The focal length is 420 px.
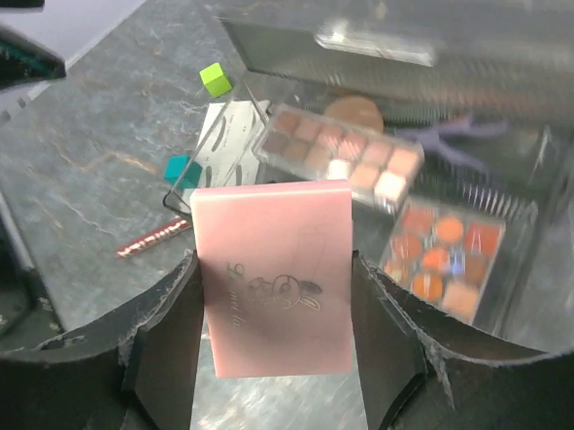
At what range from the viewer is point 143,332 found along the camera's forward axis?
3.16 inches

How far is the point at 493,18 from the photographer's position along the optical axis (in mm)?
415

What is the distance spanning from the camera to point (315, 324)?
149mm

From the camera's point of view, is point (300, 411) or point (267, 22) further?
point (300, 411)

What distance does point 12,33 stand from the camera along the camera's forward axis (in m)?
0.23

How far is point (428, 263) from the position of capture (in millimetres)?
272

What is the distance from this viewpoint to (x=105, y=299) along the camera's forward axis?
0.41m

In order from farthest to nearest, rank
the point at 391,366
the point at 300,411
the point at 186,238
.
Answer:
the point at 186,238, the point at 300,411, the point at 391,366

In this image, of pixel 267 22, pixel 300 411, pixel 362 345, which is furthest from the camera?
pixel 300 411

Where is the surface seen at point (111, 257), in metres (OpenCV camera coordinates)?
(-0.182, 0.044, 0.431)

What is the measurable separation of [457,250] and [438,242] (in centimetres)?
1.3

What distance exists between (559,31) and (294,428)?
417 millimetres

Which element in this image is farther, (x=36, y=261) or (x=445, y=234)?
(x=36, y=261)

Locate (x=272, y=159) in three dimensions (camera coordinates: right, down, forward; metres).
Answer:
(-0.012, -0.045, 0.345)

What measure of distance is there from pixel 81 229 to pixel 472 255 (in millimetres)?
398

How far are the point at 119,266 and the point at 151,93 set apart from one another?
23.1 cm

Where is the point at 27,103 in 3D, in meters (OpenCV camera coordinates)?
(-0.379, -0.163, 0.607)

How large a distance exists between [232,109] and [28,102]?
34.9cm

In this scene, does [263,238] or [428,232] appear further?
[428,232]

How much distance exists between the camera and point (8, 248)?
18.55 inches

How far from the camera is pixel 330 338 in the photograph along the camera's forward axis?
0.495 ft

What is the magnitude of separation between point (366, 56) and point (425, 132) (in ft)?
0.44

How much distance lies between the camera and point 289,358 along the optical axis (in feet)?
0.51
